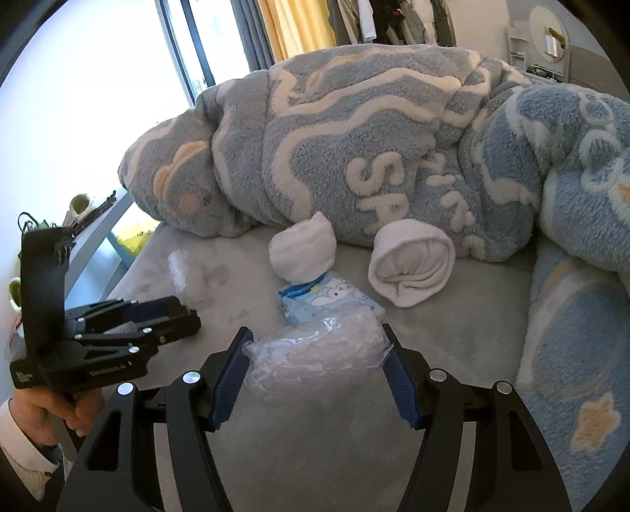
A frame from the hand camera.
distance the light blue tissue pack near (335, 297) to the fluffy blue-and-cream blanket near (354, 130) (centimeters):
14
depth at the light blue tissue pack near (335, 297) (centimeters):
18
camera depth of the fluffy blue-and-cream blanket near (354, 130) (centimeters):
18
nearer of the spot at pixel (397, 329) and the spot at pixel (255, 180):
spot at pixel (397, 329)
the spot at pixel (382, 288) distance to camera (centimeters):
18
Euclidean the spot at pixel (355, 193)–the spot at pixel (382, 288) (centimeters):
8
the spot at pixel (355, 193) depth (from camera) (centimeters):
19
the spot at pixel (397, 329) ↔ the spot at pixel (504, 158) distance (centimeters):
16
